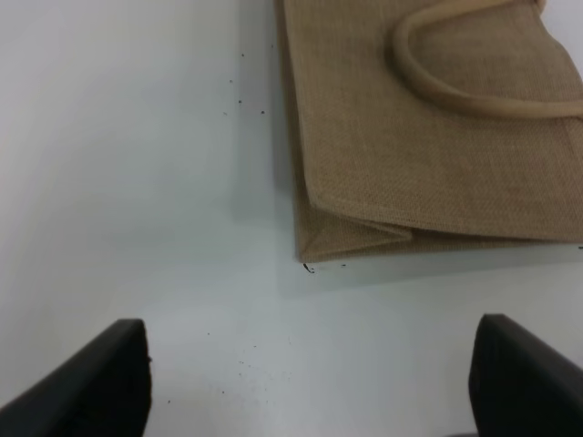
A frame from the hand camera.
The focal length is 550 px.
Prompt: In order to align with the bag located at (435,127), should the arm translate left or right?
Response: right

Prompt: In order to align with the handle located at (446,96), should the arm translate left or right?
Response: right

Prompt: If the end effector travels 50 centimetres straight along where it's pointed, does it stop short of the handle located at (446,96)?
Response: nope

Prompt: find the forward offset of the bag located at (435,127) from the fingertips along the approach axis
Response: ~28.6 centimetres

